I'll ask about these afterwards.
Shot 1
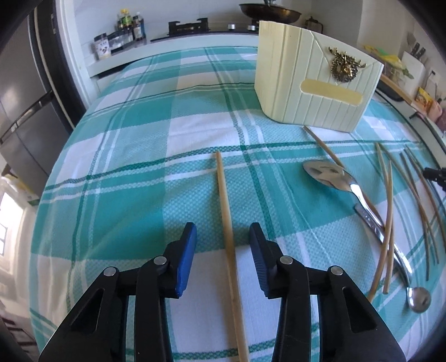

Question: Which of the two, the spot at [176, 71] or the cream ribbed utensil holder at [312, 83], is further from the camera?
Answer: spot at [176, 71]

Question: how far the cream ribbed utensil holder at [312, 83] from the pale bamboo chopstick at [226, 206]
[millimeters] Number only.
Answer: 162

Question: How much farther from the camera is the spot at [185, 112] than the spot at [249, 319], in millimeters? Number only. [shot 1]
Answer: 126

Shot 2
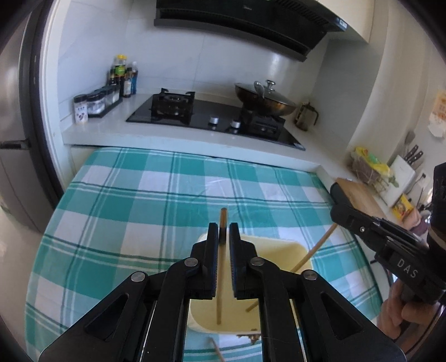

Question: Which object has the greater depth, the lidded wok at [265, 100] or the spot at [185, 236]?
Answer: lidded wok at [265, 100]

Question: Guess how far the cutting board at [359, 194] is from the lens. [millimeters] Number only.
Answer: 499

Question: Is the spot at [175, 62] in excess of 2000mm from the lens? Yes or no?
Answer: no

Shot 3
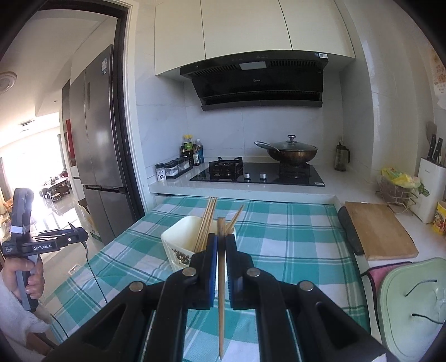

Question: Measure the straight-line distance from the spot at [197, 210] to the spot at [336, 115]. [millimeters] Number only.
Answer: 1161

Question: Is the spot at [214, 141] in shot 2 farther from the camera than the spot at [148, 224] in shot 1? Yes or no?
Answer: yes

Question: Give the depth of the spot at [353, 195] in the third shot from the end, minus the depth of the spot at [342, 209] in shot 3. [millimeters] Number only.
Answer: -387

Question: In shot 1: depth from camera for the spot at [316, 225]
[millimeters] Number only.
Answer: 124

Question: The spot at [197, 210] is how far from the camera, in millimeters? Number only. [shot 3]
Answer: 775

